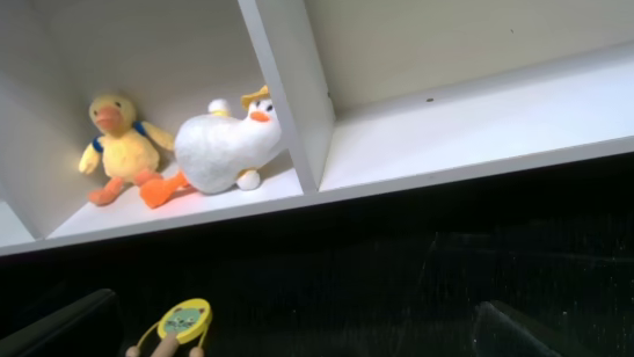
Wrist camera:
Prompt: ok so the surface at (48, 146) and the surface at (552, 160), which one is further away from the camera in this shot
Response: The surface at (48, 146) is farther.

Prompt: ok so the surface at (49, 339) and the surface at (234, 318), which one is further away from the camera in this shot
Response: The surface at (234, 318) is farther.

Prompt: ok so the surface at (452, 289) and the surface at (254, 20), which one is further away from the camera in this shot
Response: The surface at (452, 289) is farther.

